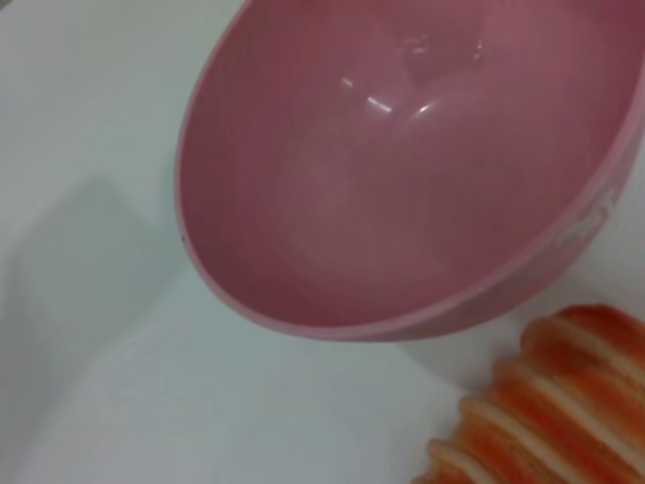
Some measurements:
Q1. How far into the scene is the spot at pixel [56, 193], counting from the camera? Measure in centimetres. Number only.
A1. 35.8

Q2. Could you work out the distance between the spot at pixel [99, 318] and the spot at pixel [229, 392]? Measure in centimetres. Number only.
A2. 8.8

Q3. Can you measure the spot at pixel [377, 407] to the spot at pixel [227, 408]? Measure in centimetres. Number only.
A3. 6.3

Q4. Between the spot at pixel [99, 318] and the spot at pixel [227, 408], what's closest to the camera?
A4. spot at pixel [227, 408]

Q5. Measure the straight-line distance from the spot at pixel [56, 193] to the spot at pixel [473, 188]. Measure in centimetres. Number only.
A5. 24.4

Q6. What depth would a depth sensor at the camera report for the spot at pixel [229, 392]? Measure in centimetres. Number only.
A6. 24.9

Q7. what is distance of the spot at pixel [473, 188] to the camera
Measure in centimetres. Number only.
A7. 24.3

